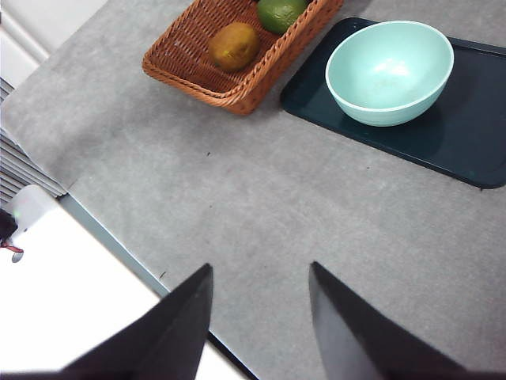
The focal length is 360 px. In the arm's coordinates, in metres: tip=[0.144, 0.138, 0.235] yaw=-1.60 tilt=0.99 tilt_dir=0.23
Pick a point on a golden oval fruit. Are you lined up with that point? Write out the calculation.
Golden oval fruit: pixel (233, 44)
Going straight down, the gripper lands at: (353, 359)
Error right in the picture ≈ -0.092 m
Error up in the picture ≈ 0.362 m
Picture right, in the arm's axes = (cos(yaw), sin(yaw)) = (cos(-1.60), sin(-1.60)) = (-0.029, -1.000)
Picture up, in the arm's axes = (-sin(yaw), cos(yaw)) = (1.000, -0.029)
Move = error right * picture right + error up * picture up = -0.092 * (-0.029, -1.000) + 0.362 * (1.000, -0.029) = (0.365, 0.082) m
Goal = tip + move = (0.144, 0.138) + (0.365, 0.082) = (0.509, 0.220) m
Length of the move = sqrt(0.365^2 + 0.082^2) = 0.374 m
Lined up (within 0.02 m)? 0.374 >= 0.02, so no
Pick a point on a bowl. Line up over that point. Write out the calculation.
Bowl: pixel (389, 71)
Going straight down, the gripper lands at: (353, 359)
Error right in the picture ≈ 0.084 m
Error up in the picture ≈ 0.292 m
Picture right, in the arm's axes = (cos(yaw), sin(yaw)) = (cos(-1.60), sin(-1.60)) = (-0.029, -1.000)
Picture up, in the arm's axes = (-sin(yaw), cos(yaw)) = (1.000, -0.029)
Move = error right * picture right + error up * picture up = 0.084 * (-0.029, -1.000) + 0.292 * (1.000, -0.029) = (0.290, -0.092) m
Goal = tip + move = (0.144, 0.138) + (0.290, -0.092) = (0.434, 0.046) m
Length of the move = sqrt(0.290^2 + (-0.092)^2) = 0.304 m
Already lined up (within 0.02 m)? 0.304 >= 0.02, so no
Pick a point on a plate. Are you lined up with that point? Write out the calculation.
Plate: pixel (466, 119)
Going straight down, the gripper lands at: (353, 359)
Error right in the picture ≈ 0.142 m
Error up in the picture ≈ 0.213 m
Picture right, in the arm's axes = (cos(yaw), sin(yaw)) = (cos(-1.60), sin(-1.60)) = (-0.029, -1.000)
Picture up, in the arm's axes = (-sin(yaw), cos(yaw)) = (1.000, -0.029)
Move = error right * picture right + error up * picture up = 0.142 * (-0.029, -1.000) + 0.213 * (1.000, -0.029) = (0.209, -0.148) m
Goal = tip + move = (0.144, 0.138) + (0.209, -0.148) = (0.353, -0.010) m
Length of the move = sqrt(0.209^2 + (-0.148)^2) = 0.256 m
Lined up (within 0.02 m)? 0.256 >= 0.02, so no
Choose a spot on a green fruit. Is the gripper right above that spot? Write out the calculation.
Green fruit: pixel (282, 13)
Going straight down, the gripper lands at: (353, 359)
Error right in the picture ≈ -0.024 m
Error up in the picture ≈ 0.392 m
Picture right, in the arm's axes = (cos(yaw), sin(yaw)) = (cos(-1.60), sin(-1.60)) = (-0.029, -1.000)
Picture up, in the arm's axes = (-sin(yaw), cos(yaw)) = (1.000, -0.029)
Move = error right * picture right + error up * picture up = -0.024 * (-0.029, -1.000) + 0.392 * (1.000, -0.029) = (0.393, 0.013) m
Goal = tip + move = (0.144, 0.138) + (0.393, 0.013) = (0.537, 0.151) m
Length of the move = sqrt(0.393^2 + 0.013^2) = 0.393 m
Lined up (within 0.02 m)? 0.393 >= 0.02, so no
